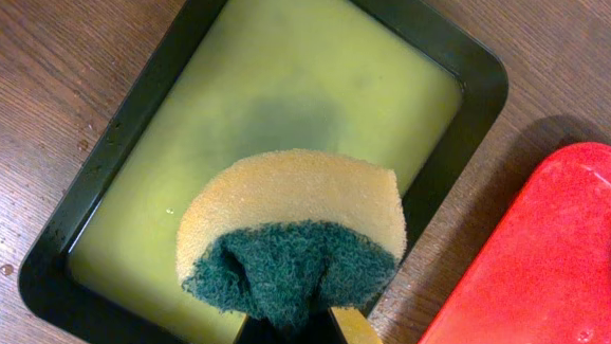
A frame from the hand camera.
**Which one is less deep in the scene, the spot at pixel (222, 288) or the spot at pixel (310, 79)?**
spot at pixel (222, 288)

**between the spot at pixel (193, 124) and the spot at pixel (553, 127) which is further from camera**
spot at pixel (553, 127)

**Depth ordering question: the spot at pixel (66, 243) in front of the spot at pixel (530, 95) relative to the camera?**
yes

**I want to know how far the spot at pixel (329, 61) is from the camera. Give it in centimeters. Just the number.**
23.5

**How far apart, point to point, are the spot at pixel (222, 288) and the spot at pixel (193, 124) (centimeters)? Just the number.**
16.9

